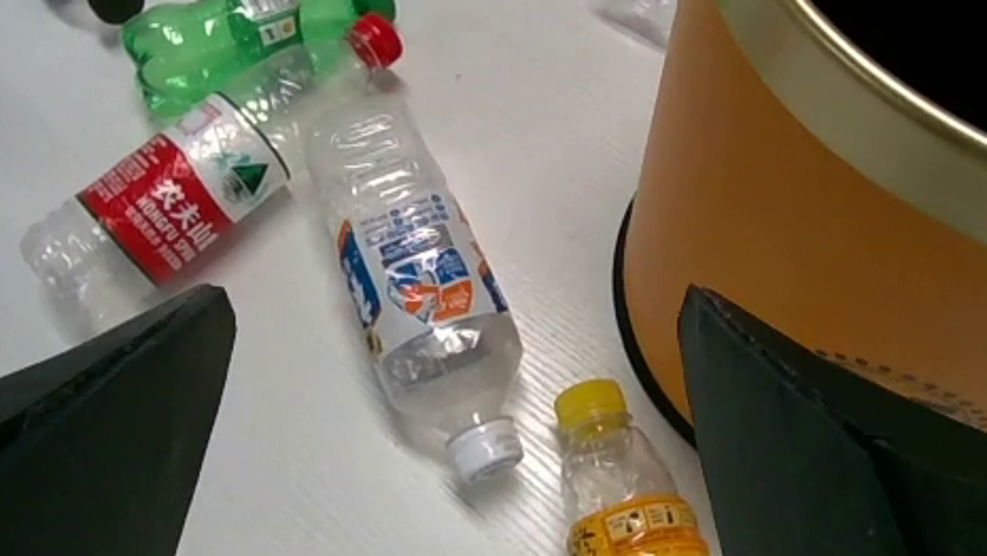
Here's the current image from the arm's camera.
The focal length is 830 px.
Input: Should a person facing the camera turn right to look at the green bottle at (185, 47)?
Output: Yes
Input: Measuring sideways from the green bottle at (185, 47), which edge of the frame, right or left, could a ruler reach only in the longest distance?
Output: Right
